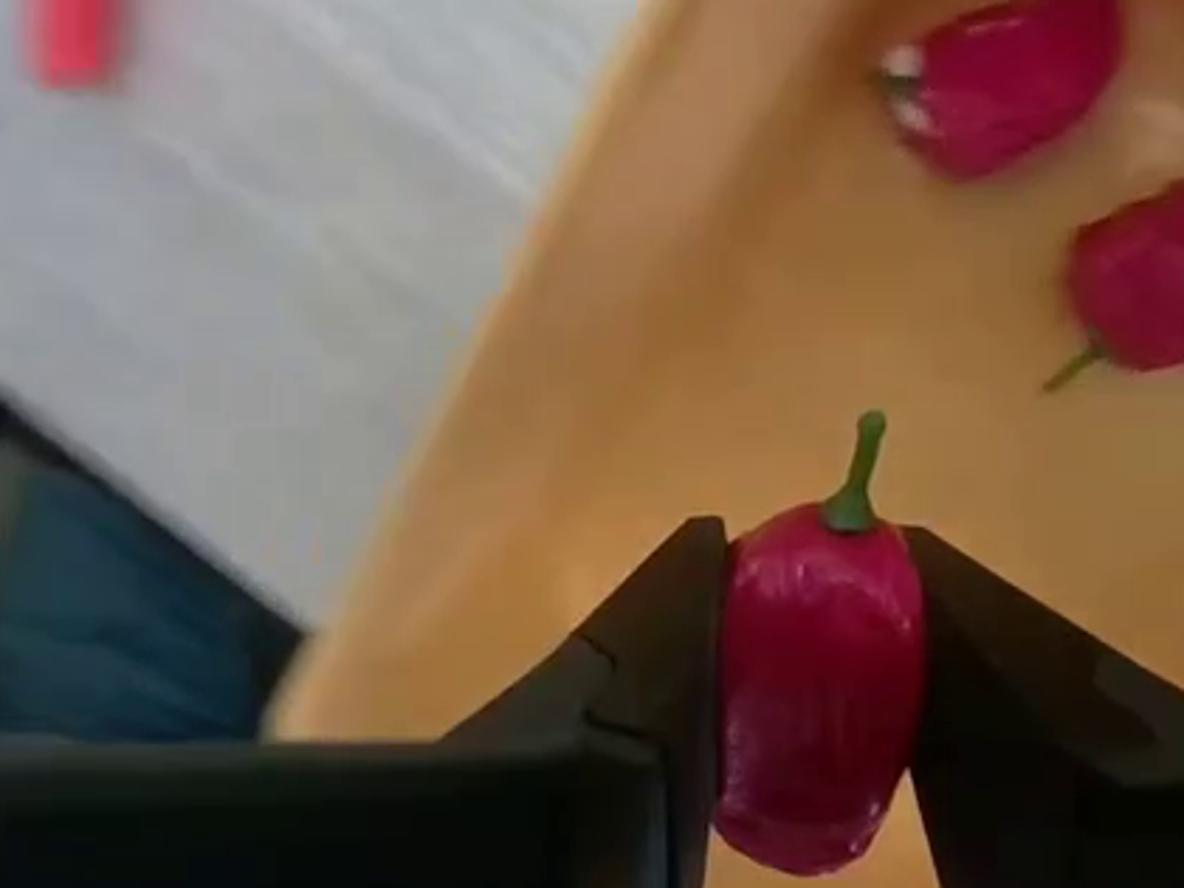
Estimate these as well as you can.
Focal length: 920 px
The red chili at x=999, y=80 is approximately 23 mm in width.
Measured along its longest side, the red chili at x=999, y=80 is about 38 mm.
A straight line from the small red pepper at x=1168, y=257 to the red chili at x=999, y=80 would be 43 mm long.
